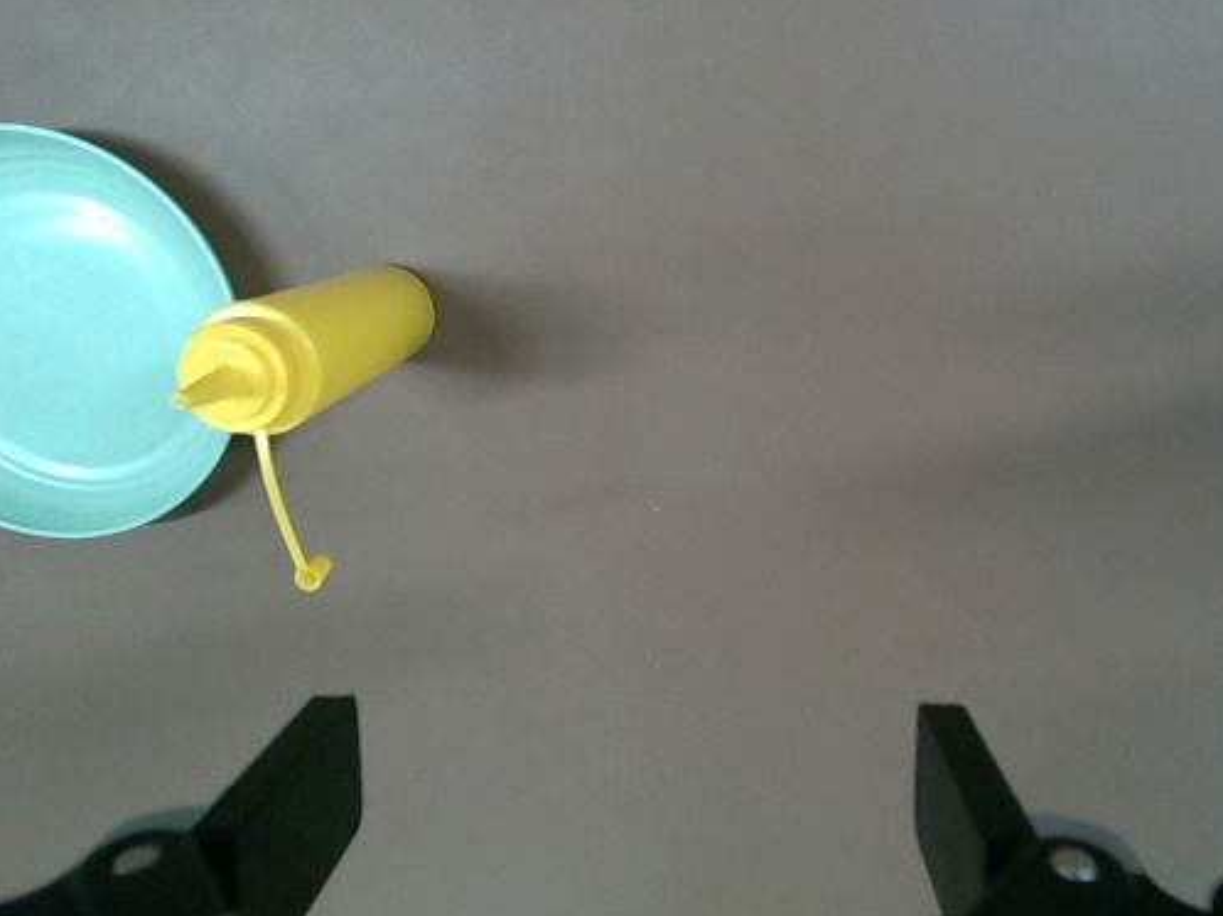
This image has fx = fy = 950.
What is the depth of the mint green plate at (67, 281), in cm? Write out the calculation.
True size ~ 19.4 cm
Edge pixels: (73, 138), (73, 536)
Size in the image = 536 - 138 = 398 px
Distance from the camera = focal length * true size / size in the image = 950 * 19.4 / 398 = 46.3 cm
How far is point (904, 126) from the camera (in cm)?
43.3
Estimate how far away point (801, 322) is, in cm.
45.5
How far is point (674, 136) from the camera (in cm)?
43.6
